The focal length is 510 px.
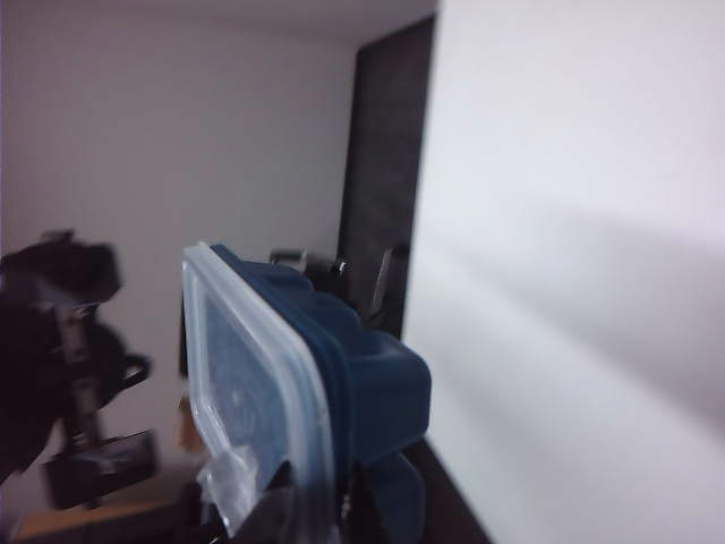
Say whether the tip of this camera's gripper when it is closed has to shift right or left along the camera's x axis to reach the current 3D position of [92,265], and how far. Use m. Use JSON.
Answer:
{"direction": "left", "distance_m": 0.166}

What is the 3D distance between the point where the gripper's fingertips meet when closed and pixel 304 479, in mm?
4

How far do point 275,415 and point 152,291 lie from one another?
354.6cm

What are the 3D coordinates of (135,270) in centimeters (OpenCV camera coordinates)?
(-148.8, -0.1, 329.6)

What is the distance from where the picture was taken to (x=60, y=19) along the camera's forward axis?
2.753 m

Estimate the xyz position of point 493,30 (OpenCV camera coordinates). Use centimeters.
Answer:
(10.0, -19.3, 41.5)

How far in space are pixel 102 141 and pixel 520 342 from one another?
10.459ft

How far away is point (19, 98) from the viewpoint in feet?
9.205

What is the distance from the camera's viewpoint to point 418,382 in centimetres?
12.6

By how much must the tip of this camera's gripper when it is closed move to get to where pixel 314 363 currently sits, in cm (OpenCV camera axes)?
(-0.2, -1.9, 0.6)

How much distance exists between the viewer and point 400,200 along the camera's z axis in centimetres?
267.2

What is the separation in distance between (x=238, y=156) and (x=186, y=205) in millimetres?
453

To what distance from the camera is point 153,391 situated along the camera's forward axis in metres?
3.502

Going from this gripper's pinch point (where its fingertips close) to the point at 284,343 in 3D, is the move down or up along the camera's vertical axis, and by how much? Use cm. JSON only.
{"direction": "up", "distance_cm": 2.2}

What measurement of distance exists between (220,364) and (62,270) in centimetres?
21.2

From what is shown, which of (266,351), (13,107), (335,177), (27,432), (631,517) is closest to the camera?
(266,351)

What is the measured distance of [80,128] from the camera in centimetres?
292.6

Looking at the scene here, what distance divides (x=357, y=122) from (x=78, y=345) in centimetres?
341.8

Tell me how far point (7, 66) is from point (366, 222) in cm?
214.0

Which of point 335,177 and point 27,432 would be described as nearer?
point 27,432

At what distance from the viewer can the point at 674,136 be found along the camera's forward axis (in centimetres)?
24.5

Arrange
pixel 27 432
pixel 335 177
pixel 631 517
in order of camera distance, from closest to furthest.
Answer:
1. pixel 631 517
2. pixel 27 432
3. pixel 335 177

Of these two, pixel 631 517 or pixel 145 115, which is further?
pixel 145 115

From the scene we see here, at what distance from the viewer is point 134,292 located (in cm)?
331.6

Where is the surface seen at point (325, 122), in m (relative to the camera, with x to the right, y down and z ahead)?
(-0.288, -0.982, 3.433)

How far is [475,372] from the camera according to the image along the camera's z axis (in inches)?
16.90

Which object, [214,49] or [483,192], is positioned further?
[214,49]
